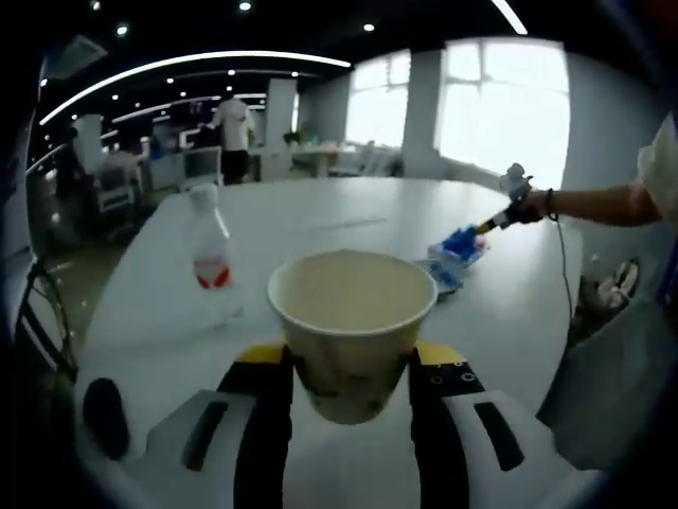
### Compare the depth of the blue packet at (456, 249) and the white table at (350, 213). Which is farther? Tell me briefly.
the white table

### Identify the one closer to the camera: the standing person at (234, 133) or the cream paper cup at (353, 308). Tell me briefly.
The cream paper cup is closest.

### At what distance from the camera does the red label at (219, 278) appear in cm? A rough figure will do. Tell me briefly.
It's roughly 22 cm from the lens.

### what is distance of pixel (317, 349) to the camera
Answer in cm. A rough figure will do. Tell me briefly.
About 8 cm from the camera.

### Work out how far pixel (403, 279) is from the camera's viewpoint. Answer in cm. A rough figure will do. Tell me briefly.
It's 12 cm away.

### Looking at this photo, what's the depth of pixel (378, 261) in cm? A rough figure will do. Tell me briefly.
Maybe 12 cm.

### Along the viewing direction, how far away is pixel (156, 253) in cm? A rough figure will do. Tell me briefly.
The camera is 37 cm from pixel (156, 253).

